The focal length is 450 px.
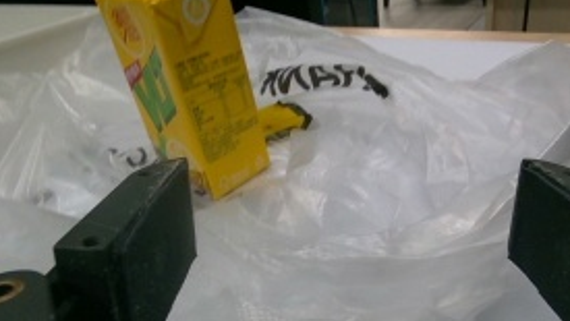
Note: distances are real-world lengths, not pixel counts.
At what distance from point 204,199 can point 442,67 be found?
22.8cm

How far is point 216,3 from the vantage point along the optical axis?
22.0 cm

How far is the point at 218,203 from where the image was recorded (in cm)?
24.6

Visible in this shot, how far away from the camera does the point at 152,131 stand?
0.273 metres

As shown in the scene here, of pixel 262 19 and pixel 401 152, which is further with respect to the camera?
pixel 262 19

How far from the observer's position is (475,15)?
2.790 meters

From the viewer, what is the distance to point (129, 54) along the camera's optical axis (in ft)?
0.815

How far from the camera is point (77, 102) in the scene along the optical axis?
1.016ft

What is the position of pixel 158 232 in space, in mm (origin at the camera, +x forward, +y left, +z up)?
(86, 23, -14)

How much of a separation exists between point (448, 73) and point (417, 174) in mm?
161

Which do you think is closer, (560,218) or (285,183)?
(560,218)

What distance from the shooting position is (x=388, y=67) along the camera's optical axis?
0.849 feet

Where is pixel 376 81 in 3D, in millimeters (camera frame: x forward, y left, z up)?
(256, -53, 45)

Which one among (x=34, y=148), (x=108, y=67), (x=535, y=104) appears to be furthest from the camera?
(x=108, y=67)

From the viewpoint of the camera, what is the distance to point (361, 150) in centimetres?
25.7

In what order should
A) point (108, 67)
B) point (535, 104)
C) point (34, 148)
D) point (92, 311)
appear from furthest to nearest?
1. point (108, 67)
2. point (34, 148)
3. point (535, 104)
4. point (92, 311)

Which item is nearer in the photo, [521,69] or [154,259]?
[154,259]

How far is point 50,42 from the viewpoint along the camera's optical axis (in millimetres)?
356

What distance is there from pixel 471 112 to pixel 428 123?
2.3 cm

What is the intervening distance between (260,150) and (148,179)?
16.8cm

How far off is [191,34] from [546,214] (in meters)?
0.176

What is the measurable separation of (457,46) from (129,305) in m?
0.393

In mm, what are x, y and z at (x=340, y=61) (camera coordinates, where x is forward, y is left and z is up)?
(275, -35, 61)
